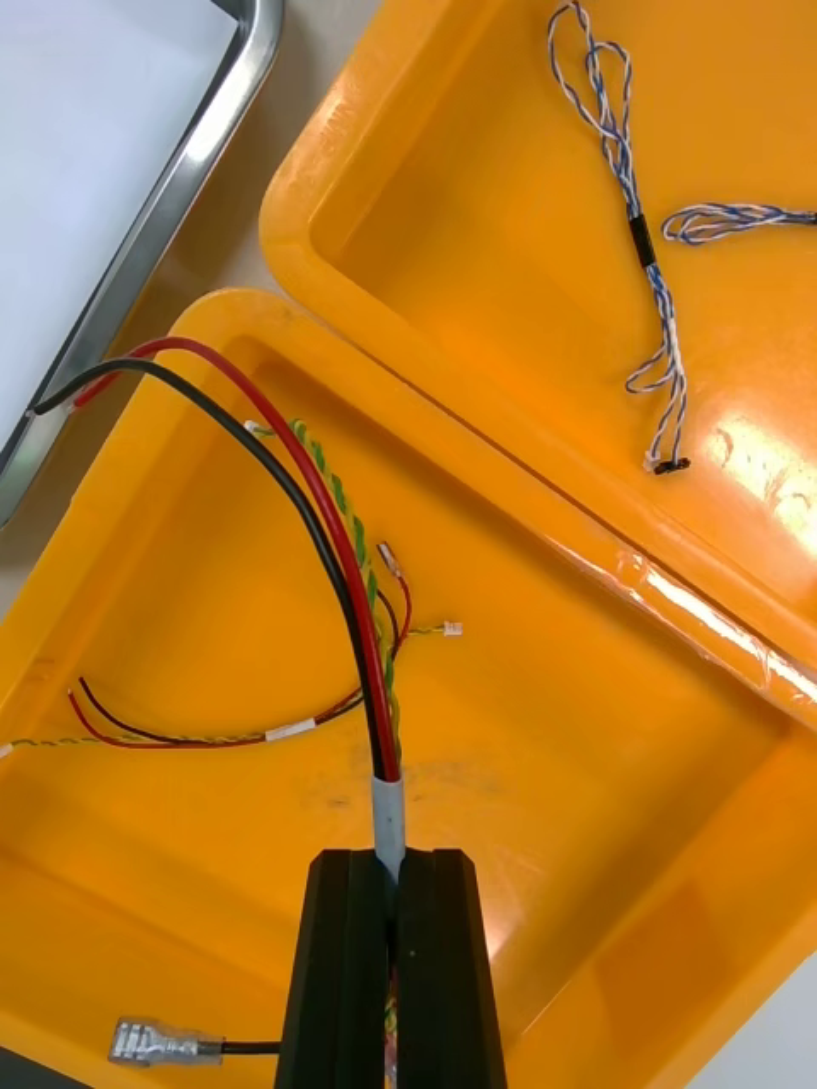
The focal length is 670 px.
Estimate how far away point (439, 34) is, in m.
0.198
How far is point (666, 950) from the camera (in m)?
0.317
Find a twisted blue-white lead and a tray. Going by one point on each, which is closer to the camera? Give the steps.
Twisted blue-white lead: at (697, 225), depth ≈ 26.5 cm
Tray: at (639, 848), depth ≈ 33.5 cm
Depths: 26.5 < 33.5
Answer: twisted blue-white lead
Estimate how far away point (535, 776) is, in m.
0.323
